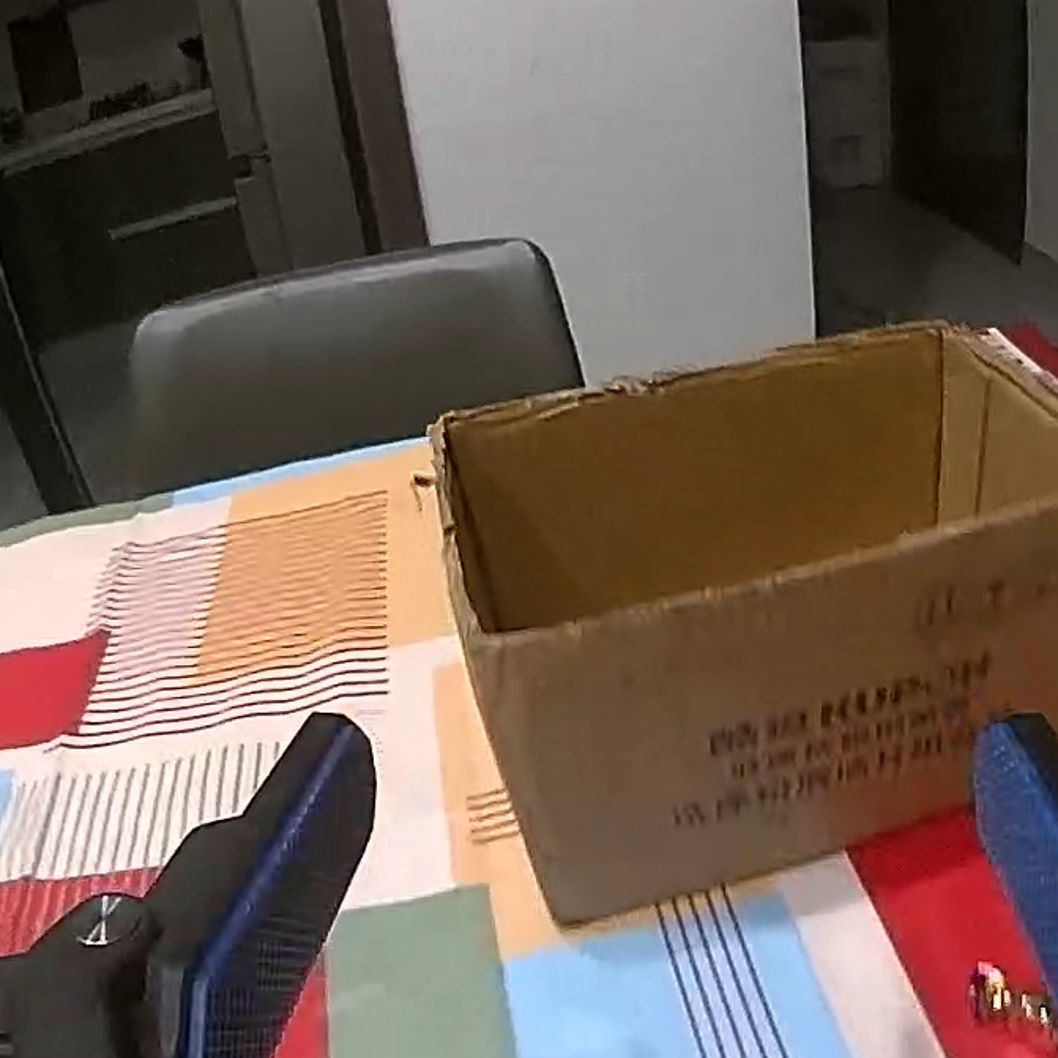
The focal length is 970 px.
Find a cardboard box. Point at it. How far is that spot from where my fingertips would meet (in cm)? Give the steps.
Where the fingertips would meet: at (672, 726), depth ≈ 13.1 cm
Cardboard box: at (751, 599), depth ≈ 27.8 cm
Ahead = object depth − fingertip depth = 27.8 − 13.1 = 14.7 cm
Right of the fingertips ≈ 2.2 cm
Down from the fingertips ≈ 0.2 cm
Straight-line distance = √(ahead² + right² + down²) = √(14.7² + 2.2² + 0.2²) = 14.9 cm
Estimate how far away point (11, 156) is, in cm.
272.2
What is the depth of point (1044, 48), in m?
2.427
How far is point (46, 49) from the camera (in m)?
2.871
